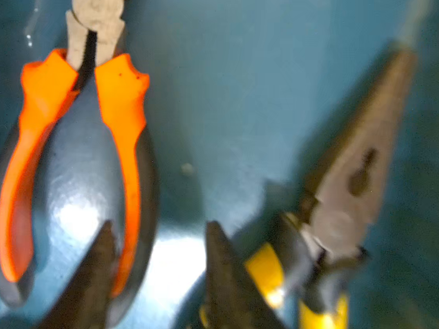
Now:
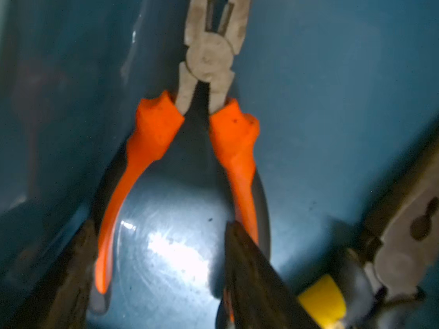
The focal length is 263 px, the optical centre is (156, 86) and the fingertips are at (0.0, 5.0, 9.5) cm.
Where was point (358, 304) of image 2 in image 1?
[297, 271]
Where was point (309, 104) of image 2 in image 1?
[237, 60]
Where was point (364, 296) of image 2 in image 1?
[302, 262]
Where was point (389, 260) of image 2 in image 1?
[327, 221]
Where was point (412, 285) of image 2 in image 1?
[352, 245]
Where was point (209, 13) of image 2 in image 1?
out of view
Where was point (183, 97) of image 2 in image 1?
[74, 51]
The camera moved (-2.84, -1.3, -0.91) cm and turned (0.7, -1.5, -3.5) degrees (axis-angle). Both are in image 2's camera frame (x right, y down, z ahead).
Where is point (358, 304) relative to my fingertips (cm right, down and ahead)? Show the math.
Match in image 1: (297, 271)
Lens distortion: small
Corrected for the turn = (297, 271) rotated by (-0.7, 1.5, 3.5) degrees = (295, 287)
Shift in x = 295 − 358 = -63 px
Pixels from centre = 295 − 156 = 139 px
Depth = (focal length × move right − pixels from centre × move ahead) / shift = (263 × (-2.84) − 139 × (-0.91)) / (-63) = (-746.92 − (-126.49)) / (-63) = -620.43 / (-63) = 9.8 cm
Right of the camera ≈ 7.6 cm
Down from the camera ≈ 7.7 cm
Offset = (right, down, depth) − fingertips = (7.6, 7.7, 9.8) − (0.0, 5.0, 9.5) = (7.6, 2.7, 0.3) cm
Between the fingers? no
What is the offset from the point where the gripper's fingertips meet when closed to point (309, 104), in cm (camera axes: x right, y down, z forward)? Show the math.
Match in image 1: (237, 60)
Lens distortion: small
Corrected for the turn = (237, 60) rotated by (-0.7, 1.5, 3.5) degrees = (246, 68)
Shift in x = 246 − 309 = -63 px
Pixels from centre = 246 − 156 = 90 px
Depth = (focal length × move right − pixels from centre × move ahead) / shift = (263 × (-2.84) − 90 × (-0.91)) / (-63) = (-746.92 − (-81.9)) / (-63) = -665.02 / (-63) = 10.6 cm
Right of the camera = (x − centre x) × depth / focal length = (309 − 156) × 10.6 / 263 = 6.2 cm
Down from the camera = (y − centre y) × depth / focal length = (104 − 86) × 10.6 / 263 = 0.7 cm
Offset = (right, down, depth) − fingertips = (6.2, 0.7, 10.6) − (0.0, 5.0, 9.5) = (6.2, -4.3, 1.1) cm
Between the fingers? no
